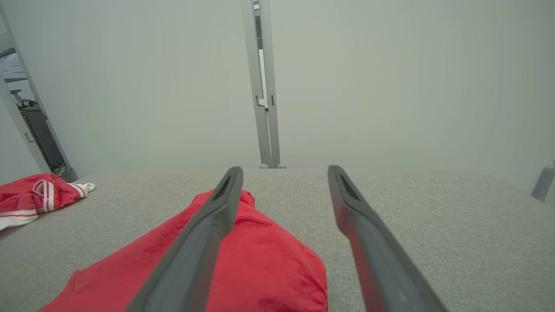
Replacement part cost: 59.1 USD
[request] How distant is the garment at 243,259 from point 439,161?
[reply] 797 mm
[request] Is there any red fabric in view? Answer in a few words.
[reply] Yes, there is.
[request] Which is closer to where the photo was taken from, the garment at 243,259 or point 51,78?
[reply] The garment at 243,259
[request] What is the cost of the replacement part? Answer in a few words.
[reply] 59.1 USD
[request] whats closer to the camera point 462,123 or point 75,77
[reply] Point 462,123
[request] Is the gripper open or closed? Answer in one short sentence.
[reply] The gripper is open.
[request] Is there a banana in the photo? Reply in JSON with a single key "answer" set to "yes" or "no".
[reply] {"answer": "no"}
